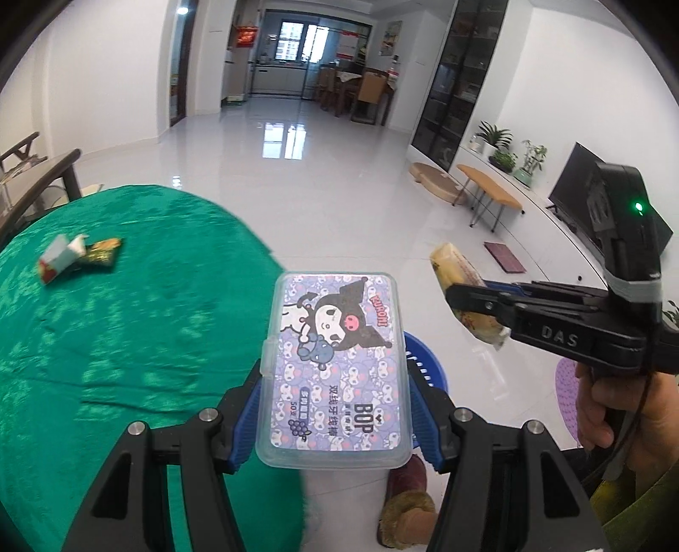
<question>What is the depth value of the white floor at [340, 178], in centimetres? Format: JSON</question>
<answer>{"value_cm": 154.7}</answer>
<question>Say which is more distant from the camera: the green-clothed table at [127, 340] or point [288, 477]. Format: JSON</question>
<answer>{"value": "green-clothed table at [127, 340]"}</answer>
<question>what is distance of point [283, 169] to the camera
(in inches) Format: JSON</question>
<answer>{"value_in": 59.4}</answer>
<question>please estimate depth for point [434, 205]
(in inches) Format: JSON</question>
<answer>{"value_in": 63.0}</answer>
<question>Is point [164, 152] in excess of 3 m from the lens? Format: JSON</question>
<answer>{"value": false}</answer>
